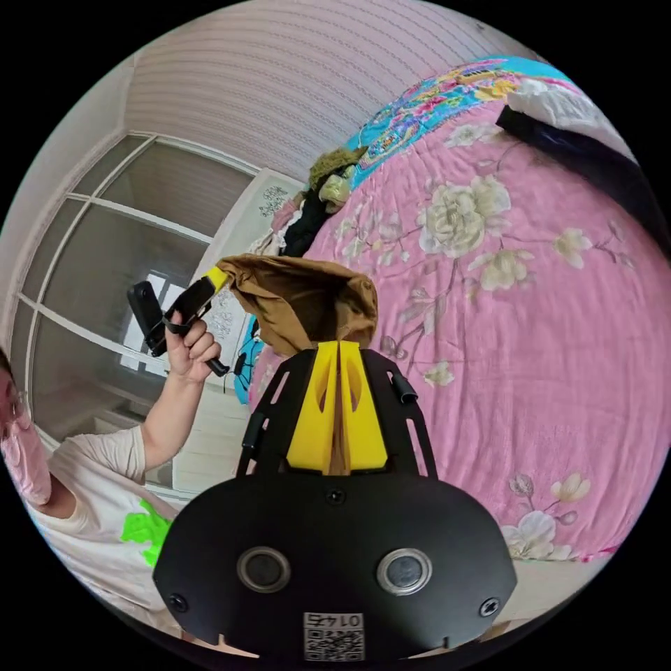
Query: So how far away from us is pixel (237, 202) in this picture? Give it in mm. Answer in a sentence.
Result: Pixel (237, 202) lies at roughly 1411 mm from the camera.
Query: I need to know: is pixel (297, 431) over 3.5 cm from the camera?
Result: yep
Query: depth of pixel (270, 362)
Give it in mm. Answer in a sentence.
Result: From where the picture was taken, pixel (270, 362) is about 750 mm away.
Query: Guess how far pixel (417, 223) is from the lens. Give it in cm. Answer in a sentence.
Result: In camera coordinates, pixel (417, 223) has a depth of 36.0 cm.
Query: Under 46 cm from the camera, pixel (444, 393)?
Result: yep
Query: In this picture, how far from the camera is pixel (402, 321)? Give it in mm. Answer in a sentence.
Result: The distance between the lens and pixel (402, 321) is 325 mm.
